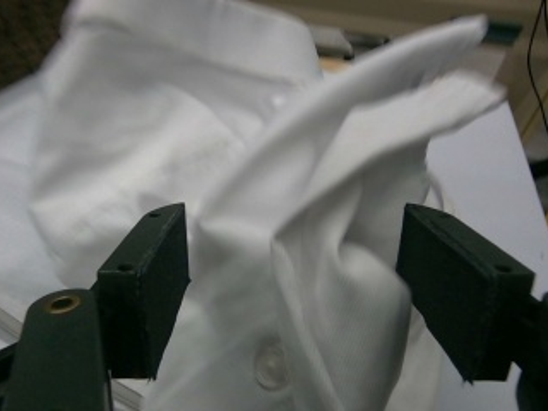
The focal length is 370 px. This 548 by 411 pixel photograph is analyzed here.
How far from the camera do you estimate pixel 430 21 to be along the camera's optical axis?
1.25 m

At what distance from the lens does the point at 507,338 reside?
7.0cm

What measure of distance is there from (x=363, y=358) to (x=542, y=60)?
1.48m

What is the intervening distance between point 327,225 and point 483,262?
0.04 m

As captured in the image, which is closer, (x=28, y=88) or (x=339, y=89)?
(x=339, y=89)

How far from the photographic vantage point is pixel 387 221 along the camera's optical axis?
13.3 centimetres

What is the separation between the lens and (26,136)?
30.2cm

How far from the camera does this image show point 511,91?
1.34 meters

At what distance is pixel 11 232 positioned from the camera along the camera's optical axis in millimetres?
228

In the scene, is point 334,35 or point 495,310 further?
point 334,35

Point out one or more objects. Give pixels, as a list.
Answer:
- button (271, 363)

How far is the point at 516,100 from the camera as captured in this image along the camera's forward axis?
1350mm

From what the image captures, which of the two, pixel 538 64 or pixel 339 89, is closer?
pixel 339 89

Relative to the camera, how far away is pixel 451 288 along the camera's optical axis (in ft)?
0.26

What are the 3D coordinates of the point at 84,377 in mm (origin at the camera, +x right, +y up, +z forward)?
(-25, -23, 48)

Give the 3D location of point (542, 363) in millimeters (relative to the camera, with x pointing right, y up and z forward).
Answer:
(45, -27, 63)

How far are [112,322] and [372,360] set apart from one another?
6.3cm

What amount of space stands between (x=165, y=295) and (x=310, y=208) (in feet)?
0.16
